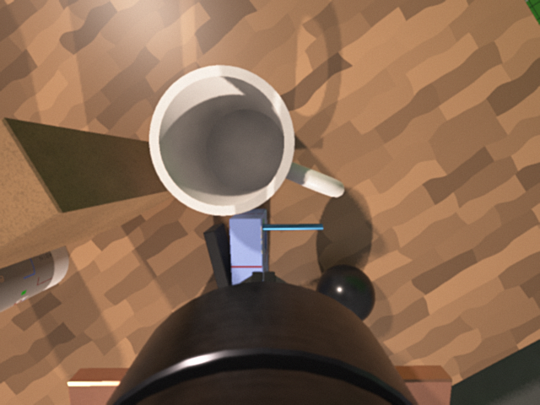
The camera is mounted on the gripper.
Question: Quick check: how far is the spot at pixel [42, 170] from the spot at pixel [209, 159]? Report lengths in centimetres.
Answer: 13

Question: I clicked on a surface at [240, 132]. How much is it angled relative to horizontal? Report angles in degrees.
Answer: 0

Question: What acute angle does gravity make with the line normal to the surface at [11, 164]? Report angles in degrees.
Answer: 0

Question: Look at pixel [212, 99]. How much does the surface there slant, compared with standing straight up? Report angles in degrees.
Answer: 0

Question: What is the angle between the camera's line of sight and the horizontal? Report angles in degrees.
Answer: 81

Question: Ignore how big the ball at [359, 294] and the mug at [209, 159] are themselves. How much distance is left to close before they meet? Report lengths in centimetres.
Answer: 6

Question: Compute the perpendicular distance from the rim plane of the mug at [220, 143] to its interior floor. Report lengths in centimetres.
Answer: 8

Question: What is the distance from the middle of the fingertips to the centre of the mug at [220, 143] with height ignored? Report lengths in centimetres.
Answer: 8

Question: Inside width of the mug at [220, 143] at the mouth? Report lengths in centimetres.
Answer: 6

